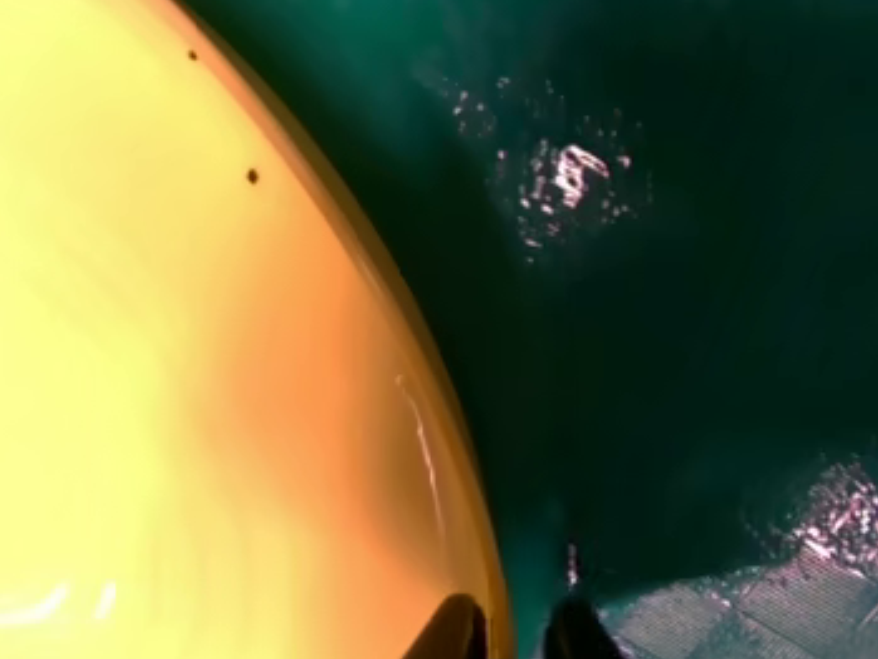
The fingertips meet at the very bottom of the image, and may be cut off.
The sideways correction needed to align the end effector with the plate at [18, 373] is 7 centimeters to the left.
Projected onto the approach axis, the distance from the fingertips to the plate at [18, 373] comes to 3 centimeters.
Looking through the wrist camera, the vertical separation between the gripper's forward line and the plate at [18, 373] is 2 centimeters up.
